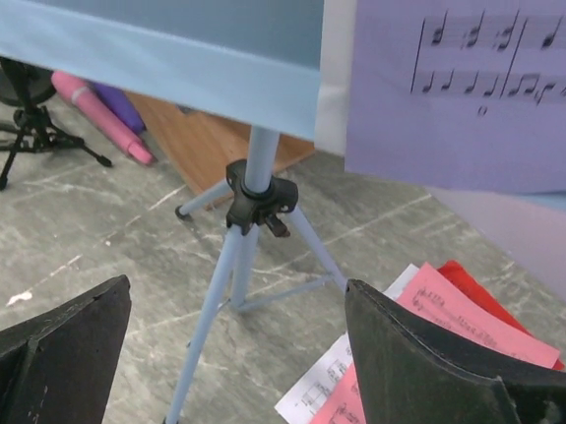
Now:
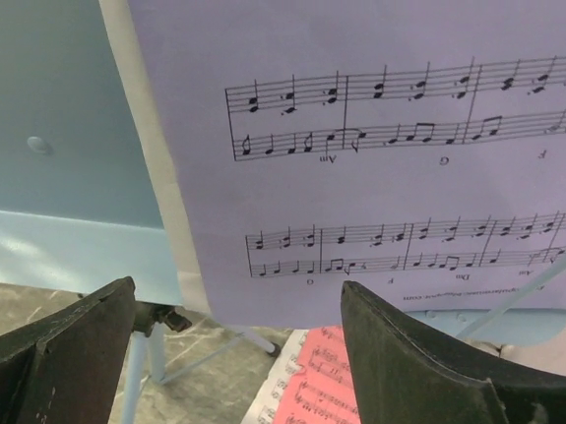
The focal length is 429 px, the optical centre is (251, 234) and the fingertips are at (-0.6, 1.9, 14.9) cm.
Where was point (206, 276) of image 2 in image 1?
[355, 89]
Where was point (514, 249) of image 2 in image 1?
out of view
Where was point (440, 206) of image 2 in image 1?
out of view
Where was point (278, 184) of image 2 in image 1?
out of view
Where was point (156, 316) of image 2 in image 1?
[256, 215]
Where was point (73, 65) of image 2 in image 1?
out of view
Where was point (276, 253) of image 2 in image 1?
[453, 56]
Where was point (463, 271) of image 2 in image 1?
out of view
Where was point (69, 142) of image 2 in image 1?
out of view
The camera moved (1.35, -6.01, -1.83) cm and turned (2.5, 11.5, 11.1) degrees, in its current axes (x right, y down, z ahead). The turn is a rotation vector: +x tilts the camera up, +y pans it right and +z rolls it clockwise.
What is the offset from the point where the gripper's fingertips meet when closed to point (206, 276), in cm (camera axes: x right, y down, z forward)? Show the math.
Match in image 1: (355, 89)
Lens distortion: small
Without the rotation = (355, 89) rotated by (-2.5, -11.5, -11.1) degrees = (240, 104)
Disparity in y = 104 - 276 = -172 px
Pixels from centre = 104 - 234 = -130 px
Depth = (focal length · move down - pixels from centre · move ahead) / disparity = (429 · (-6.01) - (-130) · (-1.83)) / (-172) = (-2578.29 - 237.9) / (-172) = -2816.19 / (-172) = 16.4 cm
Right of the camera = (x - centre x) · depth / focal length = (206 - 251) · 16.4 / 429 = -1.7 cm
Down from the camera = (y - centre y) · depth / focal length = (276 - 234) · 16.4 / 429 = 1.6 cm
From the fingertips = (right, down, depth) - fingertips = (-1.7, 1.6, 16.4) - (-0.6, 1.9, 14.9) = (-1.1, -0.3, 1.5) cm
Between the fingers? maybe
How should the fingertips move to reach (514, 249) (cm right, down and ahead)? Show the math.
Match in image 1: out of view, so can't triangulate
Estimated depth ≈ 14.8 cm
Right of the camera = (x - centre x) · depth / focal length = (514 - 251) · 14.8 / 429 = 9.1 cm
Down from the camera = (y - centre y) · depth / focal length = (249 - 234) · 14.8 / 429 = 0.5 cm
From the fingertips = (right, down, depth) - fingertips = (9.1, 0.5, 14.8) - (-0.6, 1.9, 14.9) = (9.7, -1.4, -0.1) cm
Between the fingers? no
